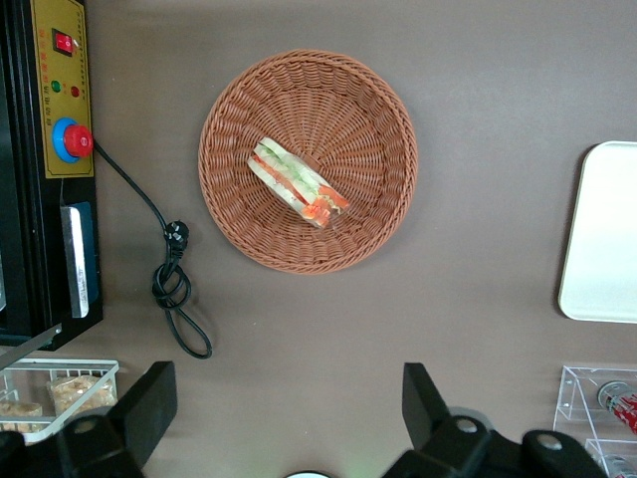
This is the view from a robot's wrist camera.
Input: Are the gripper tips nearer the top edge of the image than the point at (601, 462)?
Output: Yes.
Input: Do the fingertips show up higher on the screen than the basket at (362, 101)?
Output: No.
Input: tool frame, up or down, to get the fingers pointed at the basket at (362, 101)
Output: Move the gripper up.
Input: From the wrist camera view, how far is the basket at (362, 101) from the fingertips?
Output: 440 mm away.
